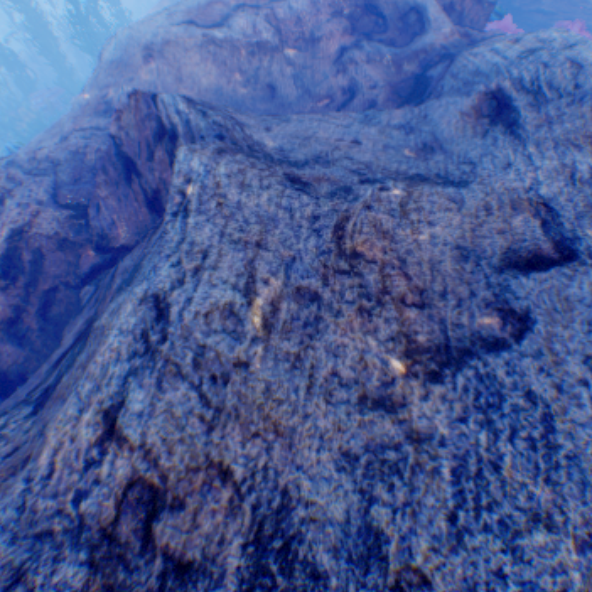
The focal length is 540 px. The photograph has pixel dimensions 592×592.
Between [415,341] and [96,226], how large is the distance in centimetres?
437

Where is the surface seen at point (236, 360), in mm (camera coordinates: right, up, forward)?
(-351, -369, 3375)

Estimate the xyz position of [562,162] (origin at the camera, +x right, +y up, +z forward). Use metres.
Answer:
(2.12, 1.07, 4.08)

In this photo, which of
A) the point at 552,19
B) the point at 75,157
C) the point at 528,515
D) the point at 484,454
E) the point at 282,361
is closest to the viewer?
the point at 528,515

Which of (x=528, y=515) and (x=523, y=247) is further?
(x=523, y=247)

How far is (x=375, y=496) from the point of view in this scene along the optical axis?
113 inches

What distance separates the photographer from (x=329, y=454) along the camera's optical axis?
3027 millimetres

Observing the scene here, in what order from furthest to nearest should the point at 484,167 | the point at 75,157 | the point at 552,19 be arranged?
the point at 552,19 > the point at 75,157 > the point at 484,167

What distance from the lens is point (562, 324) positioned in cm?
323

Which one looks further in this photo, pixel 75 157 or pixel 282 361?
pixel 75 157

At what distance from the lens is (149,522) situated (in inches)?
121

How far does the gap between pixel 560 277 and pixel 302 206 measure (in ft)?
5.97

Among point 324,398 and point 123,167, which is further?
point 123,167

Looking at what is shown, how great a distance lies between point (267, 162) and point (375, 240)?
122 cm

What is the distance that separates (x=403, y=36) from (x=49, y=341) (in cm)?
650

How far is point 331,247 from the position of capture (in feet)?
12.3

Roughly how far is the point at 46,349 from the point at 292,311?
3795 mm

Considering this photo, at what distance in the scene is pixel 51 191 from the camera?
6447mm

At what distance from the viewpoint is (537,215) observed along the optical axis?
3.89m

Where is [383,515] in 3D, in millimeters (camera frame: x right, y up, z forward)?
(440, -1060, 2798)

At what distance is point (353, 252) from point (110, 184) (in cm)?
361

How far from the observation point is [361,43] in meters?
7.90

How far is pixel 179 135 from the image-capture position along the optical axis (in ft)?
16.4
